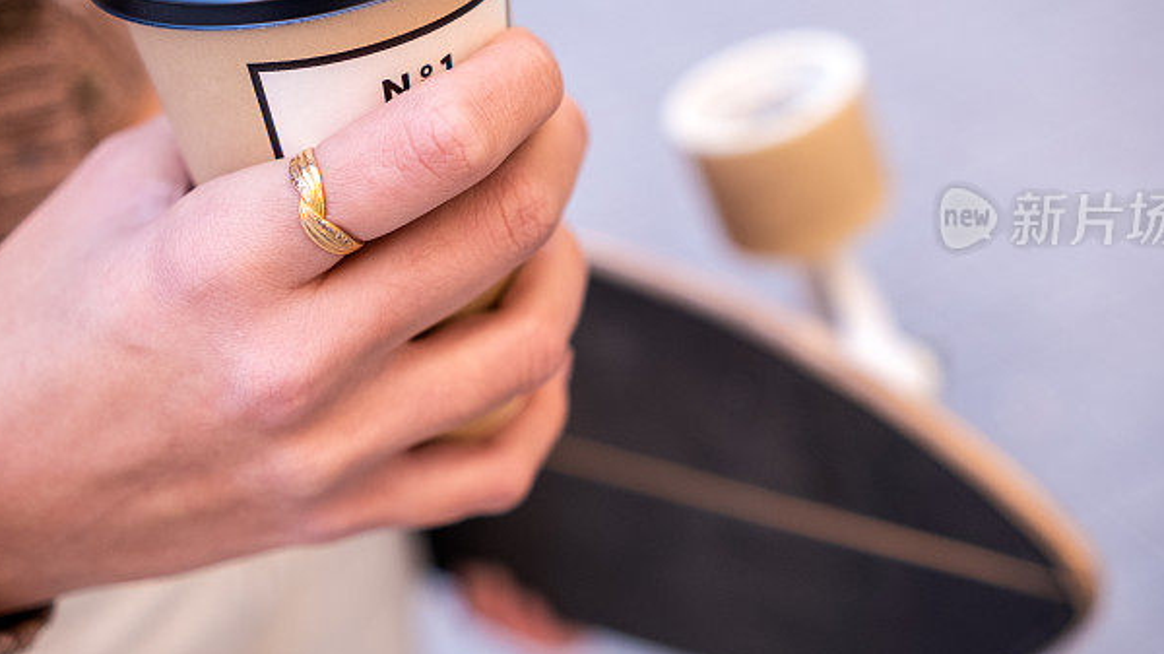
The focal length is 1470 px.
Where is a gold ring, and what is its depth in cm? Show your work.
Position in the image: (315, 208)
Edges: (295, 158), (340, 257)
Size in pixels = sqrt((340 - 295)^2 + (257 - 158)^2) = 109 px
True size ≈ 1.8 cm
Depth = focal length * true size / size in pixels = 1470 * 1.8 / 109 = 24.3 cm
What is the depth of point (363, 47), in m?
0.251
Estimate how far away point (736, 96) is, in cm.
64.5
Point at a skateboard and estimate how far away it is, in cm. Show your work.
Position in the image: (778, 503)
Edges: (569, 427), (1087, 614)
Size in pixels = sqrt((1087 - 569)^2 + (614 - 427)^2) = 551 px
True size ≈ 19.5 cm
Depth = focal length * true size / size in pixels = 1470 * 19.5 / 551 = 52.0 cm
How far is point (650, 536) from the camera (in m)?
0.544
